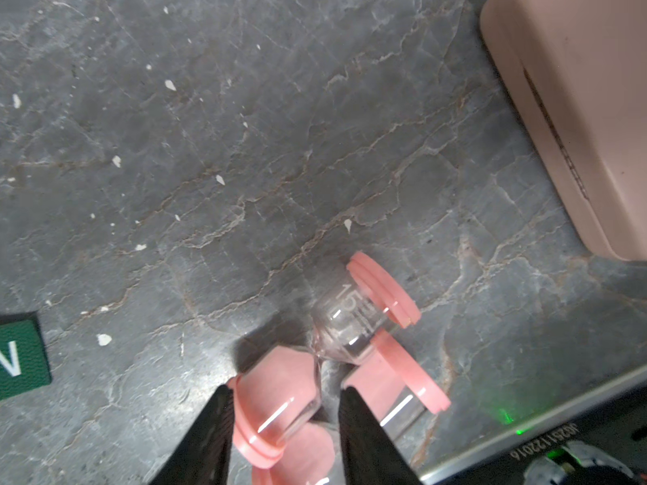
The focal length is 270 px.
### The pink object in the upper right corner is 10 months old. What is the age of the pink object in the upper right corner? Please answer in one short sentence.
The pink object is 10 months old.

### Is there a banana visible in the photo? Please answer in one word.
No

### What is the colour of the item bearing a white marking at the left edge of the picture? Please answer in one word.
Green

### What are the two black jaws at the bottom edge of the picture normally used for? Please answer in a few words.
Grasping and holding objects

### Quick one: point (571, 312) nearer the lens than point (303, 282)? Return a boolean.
False

